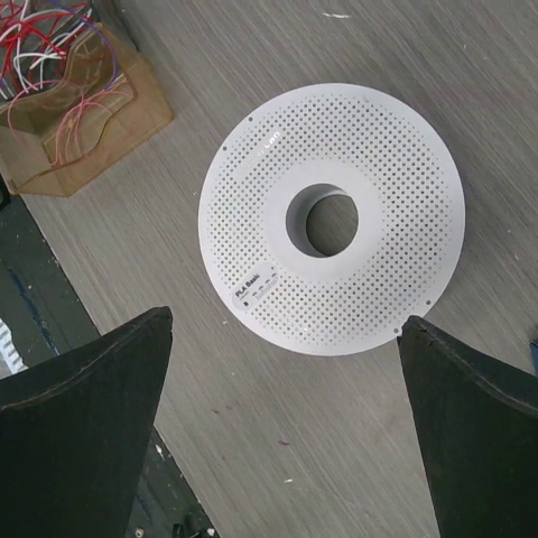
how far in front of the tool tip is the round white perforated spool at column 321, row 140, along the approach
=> I'd say 19.5 centimetres.
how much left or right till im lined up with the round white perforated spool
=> Looks like 2.3 centimetres to the right.
